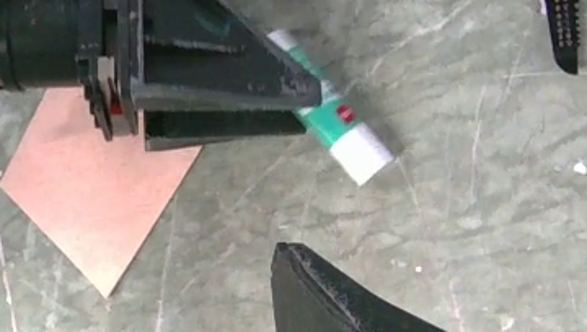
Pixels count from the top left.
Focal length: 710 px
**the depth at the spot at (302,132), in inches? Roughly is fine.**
14

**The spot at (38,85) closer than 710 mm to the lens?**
Yes

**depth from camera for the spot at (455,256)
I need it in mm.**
335

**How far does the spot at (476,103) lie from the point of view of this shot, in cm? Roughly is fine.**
33

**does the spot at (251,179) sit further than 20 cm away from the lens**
Yes

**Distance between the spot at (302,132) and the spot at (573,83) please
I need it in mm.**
114

